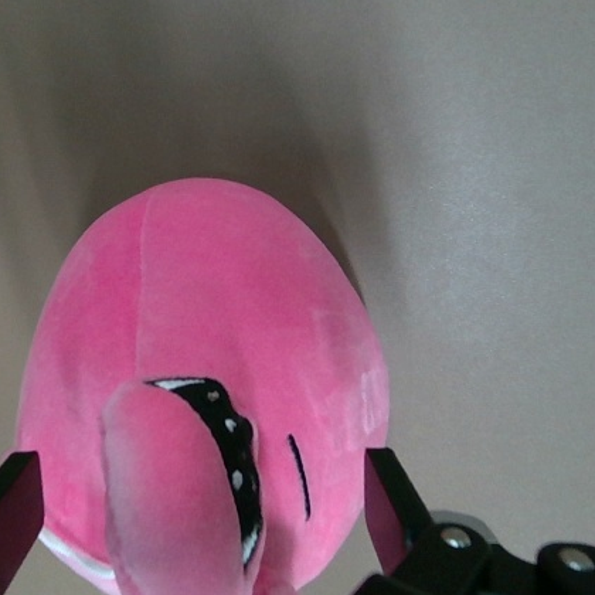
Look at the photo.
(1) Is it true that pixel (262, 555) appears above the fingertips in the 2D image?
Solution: No.
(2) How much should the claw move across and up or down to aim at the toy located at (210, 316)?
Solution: Just 0.0 inches to the right and 1.5 inches up.
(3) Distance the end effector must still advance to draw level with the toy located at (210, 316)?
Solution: Estimated 0.9 inches.
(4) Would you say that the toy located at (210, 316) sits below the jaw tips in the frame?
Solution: No.
